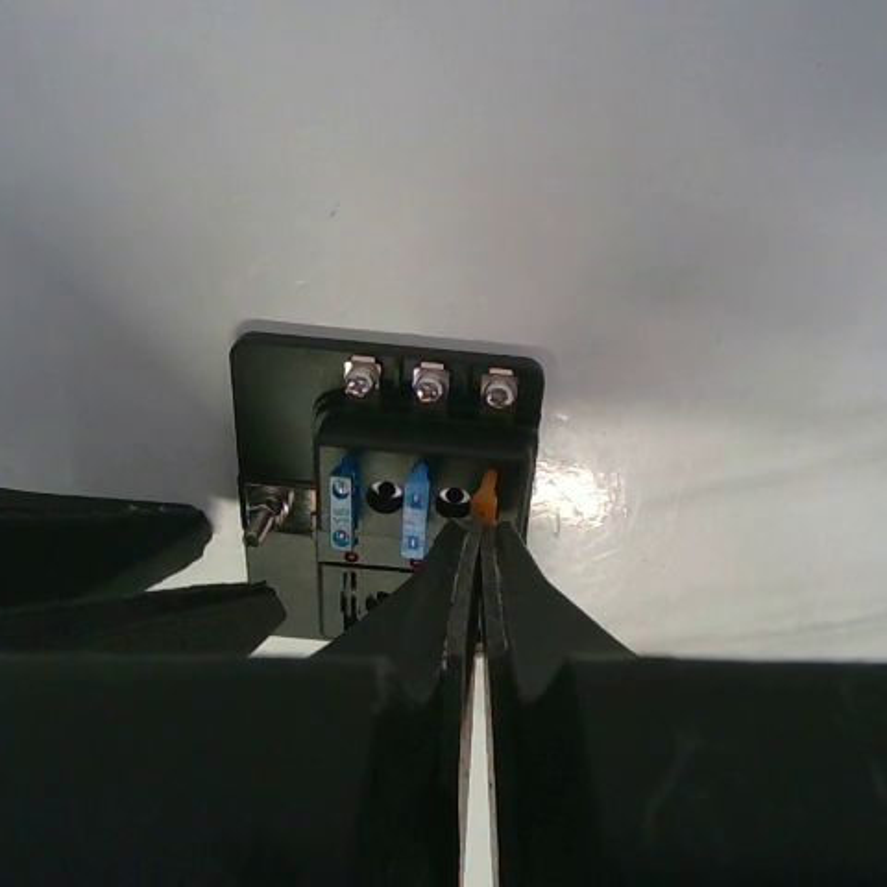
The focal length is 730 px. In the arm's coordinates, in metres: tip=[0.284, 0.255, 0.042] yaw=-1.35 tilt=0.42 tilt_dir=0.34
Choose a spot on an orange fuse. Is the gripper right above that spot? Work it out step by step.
Orange fuse: pixel (488, 492)
Where the gripper would land: (471, 502)
Offset right in the picture ≈ 0.004 m
Offset up in the picture ≈ 0.004 m
Picture right, in the arm's axes = (cos(yaw), sin(yaw)) = (cos(-1.35), sin(-1.35)) = (0.219, -0.976)
Picture up, in the arm's axes = (-sin(yaw), cos(yaw)) = (0.976, 0.219)
Move = offset right · picture right + offset up · picture up = 0.004 · (0.219, -0.976) + 0.004 · (0.976, 0.219) = (0.005, -0.003) m
Goal = tip + move = (0.284, 0.255) + (0.005, -0.003) = (0.289, 0.252) m
Distance to move = √(0.005² + (-0.003)²) = 0.006 m
Lined up (within 0.02 m)? 0.006 < 0.02, so yes
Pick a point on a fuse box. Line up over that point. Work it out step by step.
Fuse box: pixel (385, 398)
Where the gripper would land: (471, 502)
Offset right in the picture ≈ -0.020 m
Offset up in the picture ≈ 0.019 m
Picture right, in the arm's axes = (cos(yaw), sin(yaw)) = (cos(-1.35), sin(-1.35)) = (0.219, -0.976)
Picture up, in the arm's axes = (-sin(yaw), cos(yaw)) = (0.976, 0.219)
Move = offset right · picture right + offset up · picture up = -0.020 · (0.219, -0.976) + 0.019 · (0.976, 0.219) = (0.014, 0.024) m
Goal = tip + move = (0.284, 0.255) + (0.014, 0.024) = (0.298, 0.279) m
Distance to move = √(0.014² + 0.024²) = 0.028 m
Lined up already (within 0.02 m)? 0.028 ≥ 0.02, so no
